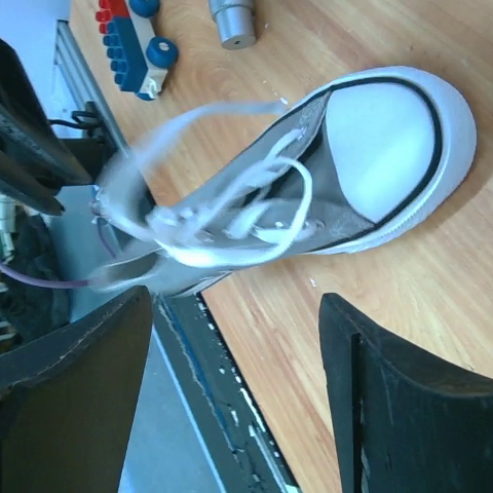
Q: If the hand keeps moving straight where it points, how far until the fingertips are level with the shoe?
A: About 68 millimetres, forward only.
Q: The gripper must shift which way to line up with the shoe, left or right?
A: My answer: right.
